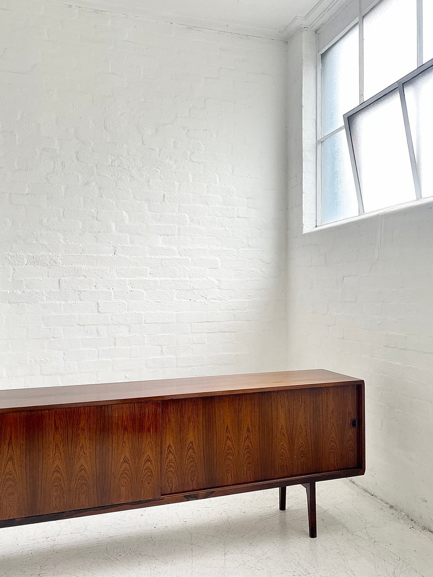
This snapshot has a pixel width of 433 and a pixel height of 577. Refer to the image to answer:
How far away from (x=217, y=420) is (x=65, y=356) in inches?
57.6

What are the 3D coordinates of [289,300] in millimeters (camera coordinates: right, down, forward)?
(568, 94, 3615)

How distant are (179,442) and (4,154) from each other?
2.19 metres

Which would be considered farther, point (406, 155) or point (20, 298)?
point (20, 298)

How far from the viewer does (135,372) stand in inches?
128

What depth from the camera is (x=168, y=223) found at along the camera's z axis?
3.34 m

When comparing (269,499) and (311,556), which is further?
(269,499)

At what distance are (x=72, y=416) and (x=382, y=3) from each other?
9.40 ft

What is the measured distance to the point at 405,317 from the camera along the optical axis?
2.43 metres

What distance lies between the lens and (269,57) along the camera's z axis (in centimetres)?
359

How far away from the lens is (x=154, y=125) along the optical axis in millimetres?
3309

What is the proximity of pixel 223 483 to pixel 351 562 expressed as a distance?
63 cm

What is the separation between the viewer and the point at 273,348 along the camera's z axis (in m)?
3.60

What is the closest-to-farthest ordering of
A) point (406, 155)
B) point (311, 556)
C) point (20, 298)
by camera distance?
point (311, 556) → point (406, 155) → point (20, 298)

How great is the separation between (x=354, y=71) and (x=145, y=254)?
1.86m

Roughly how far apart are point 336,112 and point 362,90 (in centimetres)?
33

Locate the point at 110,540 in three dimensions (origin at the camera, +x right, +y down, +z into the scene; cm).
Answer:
(-51, 120, 222)

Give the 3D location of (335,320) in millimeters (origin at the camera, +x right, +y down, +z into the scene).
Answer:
(779, 206, 3051)

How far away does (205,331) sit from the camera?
3420 mm

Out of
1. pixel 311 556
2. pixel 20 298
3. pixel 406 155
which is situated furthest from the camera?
pixel 20 298

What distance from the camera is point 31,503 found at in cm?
186

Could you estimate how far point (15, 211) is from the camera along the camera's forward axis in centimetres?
303

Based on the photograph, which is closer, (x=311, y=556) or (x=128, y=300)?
(x=311, y=556)
